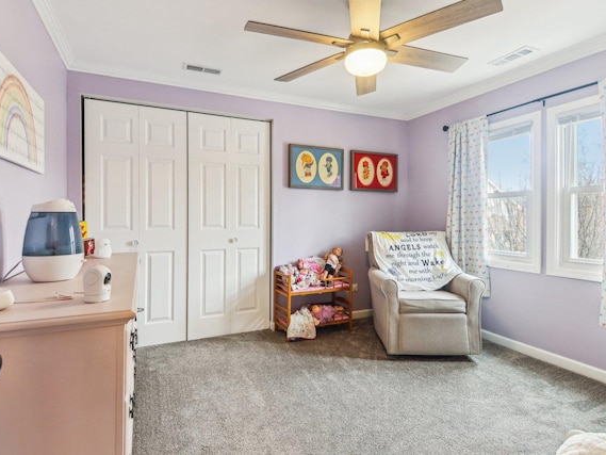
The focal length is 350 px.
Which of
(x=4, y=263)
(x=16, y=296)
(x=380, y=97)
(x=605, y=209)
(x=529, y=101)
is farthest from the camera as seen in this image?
(x=380, y=97)

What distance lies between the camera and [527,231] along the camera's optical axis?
2.91 m

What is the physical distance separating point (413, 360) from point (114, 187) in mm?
2829

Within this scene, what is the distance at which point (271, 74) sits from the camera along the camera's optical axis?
2.98m

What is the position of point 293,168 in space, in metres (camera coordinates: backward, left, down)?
(-3.55, 0.09, -0.59)

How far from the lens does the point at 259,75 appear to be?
3.01 m

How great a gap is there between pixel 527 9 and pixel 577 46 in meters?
0.77

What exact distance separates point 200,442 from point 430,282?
7.31 ft

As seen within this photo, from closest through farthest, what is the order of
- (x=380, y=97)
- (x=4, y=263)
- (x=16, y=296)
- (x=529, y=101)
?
(x=16, y=296) < (x=4, y=263) < (x=529, y=101) < (x=380, y=97)

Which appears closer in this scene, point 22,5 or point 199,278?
point 22,5

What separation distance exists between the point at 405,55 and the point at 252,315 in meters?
2.60

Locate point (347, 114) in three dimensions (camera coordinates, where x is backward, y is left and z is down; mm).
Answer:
(-3858, -496, -1247)

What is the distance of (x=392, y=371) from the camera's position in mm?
2604

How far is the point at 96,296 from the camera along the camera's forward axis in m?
1.02

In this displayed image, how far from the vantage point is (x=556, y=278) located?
269cm

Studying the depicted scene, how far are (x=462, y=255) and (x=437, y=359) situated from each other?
3.49 ft

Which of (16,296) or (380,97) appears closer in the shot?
(16,296)

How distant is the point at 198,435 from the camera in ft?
6.14

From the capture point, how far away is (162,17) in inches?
85.3

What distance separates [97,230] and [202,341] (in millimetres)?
1309

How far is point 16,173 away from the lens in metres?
1.59

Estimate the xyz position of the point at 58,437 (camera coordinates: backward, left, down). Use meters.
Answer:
(-0.92, 0.64, 0.55)

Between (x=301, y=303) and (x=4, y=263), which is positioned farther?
(x=301, y=303)
